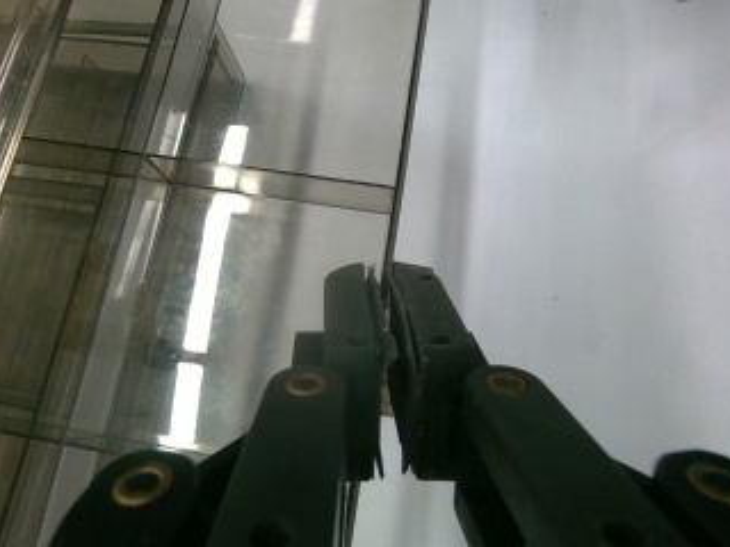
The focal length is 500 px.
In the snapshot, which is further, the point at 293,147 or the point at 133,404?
the point at 293,147

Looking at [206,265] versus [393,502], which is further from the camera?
[206,265]

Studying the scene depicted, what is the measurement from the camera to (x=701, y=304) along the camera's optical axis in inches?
7.66

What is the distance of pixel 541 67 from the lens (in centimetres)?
22.1

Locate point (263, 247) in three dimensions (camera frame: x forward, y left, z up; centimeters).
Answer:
(20.5, 4.3, 1.1)

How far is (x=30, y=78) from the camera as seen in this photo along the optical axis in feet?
0.388

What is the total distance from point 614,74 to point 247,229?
17.1cm

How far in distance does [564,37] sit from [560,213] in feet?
0.272

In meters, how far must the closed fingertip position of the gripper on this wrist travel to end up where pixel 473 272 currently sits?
0.096

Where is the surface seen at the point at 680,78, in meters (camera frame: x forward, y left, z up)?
(0.217, -0.133, 0.082)

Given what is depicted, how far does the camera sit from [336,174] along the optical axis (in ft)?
0.696

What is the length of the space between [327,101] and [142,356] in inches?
5.31

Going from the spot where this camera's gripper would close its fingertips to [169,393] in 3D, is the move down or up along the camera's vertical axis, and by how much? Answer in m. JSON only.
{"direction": "down", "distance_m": 0.040}

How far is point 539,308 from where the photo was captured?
0.196m

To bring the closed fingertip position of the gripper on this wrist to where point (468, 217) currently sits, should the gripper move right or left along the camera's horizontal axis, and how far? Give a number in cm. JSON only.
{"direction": "right", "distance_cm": 4.0}

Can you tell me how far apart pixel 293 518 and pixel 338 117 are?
0.194 metres

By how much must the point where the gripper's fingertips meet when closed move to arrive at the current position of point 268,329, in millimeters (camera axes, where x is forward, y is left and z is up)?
(83, 41, -15)

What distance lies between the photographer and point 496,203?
206 mm

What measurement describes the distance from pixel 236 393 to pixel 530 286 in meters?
0.122

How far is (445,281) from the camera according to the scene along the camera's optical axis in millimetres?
199

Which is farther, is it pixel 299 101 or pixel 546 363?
pixel 299 101

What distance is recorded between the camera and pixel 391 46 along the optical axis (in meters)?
0.226

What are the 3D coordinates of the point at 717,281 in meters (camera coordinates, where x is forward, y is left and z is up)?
(0.196, -0.133, -0.003)

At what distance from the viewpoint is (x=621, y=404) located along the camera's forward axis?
0.612 feet

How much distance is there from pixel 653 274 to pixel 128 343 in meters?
0.207
